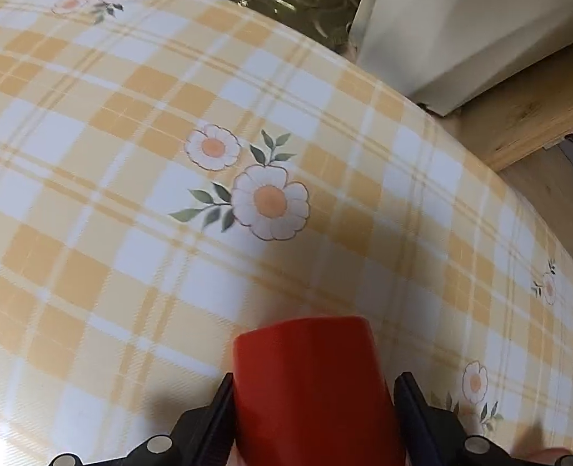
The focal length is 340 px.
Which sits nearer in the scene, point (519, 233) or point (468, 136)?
point (519, 233)

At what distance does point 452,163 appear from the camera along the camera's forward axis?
0.737 ft

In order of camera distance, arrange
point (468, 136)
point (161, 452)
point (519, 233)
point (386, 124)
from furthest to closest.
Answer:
1. point (468, 136)
2. point (519, 233)
3. point (386, 124)
4. point (161, 452)

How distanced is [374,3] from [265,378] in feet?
0.866

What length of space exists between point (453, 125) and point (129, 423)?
320 millimetres

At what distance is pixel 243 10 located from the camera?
20.8 centimetres

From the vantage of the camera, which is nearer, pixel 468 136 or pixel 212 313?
pixel 212 313

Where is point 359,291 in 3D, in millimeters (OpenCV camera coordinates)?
(35, 28, 161)

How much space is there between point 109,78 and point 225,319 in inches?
5.55

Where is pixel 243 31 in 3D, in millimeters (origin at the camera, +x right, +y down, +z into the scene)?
(-31, -135, 199)

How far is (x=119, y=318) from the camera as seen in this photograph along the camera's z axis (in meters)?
0.119

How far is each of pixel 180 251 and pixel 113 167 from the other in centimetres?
5.1

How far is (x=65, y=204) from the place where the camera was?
12.5 cm

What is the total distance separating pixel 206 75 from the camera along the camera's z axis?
17.5 cm

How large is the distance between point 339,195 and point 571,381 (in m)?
0.290

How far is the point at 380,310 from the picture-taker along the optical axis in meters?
0.162

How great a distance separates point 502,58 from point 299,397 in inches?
9.49

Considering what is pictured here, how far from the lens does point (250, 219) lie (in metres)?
0.154

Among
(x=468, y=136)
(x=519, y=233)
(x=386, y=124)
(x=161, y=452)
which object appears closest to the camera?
(x=161, y=452)

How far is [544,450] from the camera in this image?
163 millimetres

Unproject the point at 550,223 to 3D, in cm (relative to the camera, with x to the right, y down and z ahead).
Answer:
(31.6, -2.6, 32.7)

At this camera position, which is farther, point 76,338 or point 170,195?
point 170,195

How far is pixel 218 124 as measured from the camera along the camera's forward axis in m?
0.166
